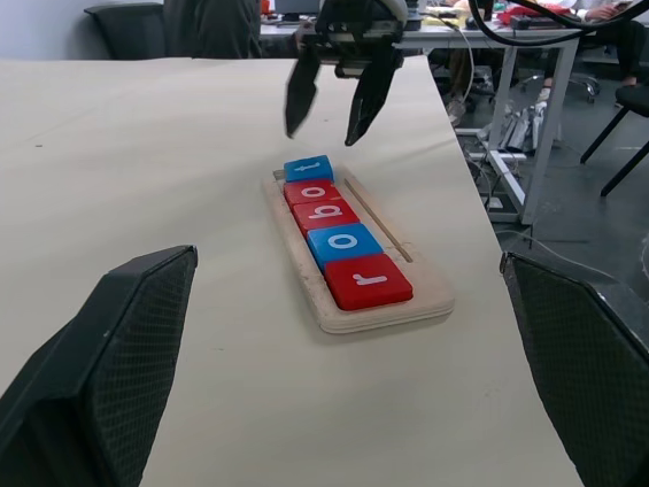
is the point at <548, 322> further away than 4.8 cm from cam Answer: Yes.
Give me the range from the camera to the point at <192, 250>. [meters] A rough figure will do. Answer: Roughly 0.10 m from the viewpoint.
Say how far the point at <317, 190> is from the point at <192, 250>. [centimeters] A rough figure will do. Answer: Around 18 cm.
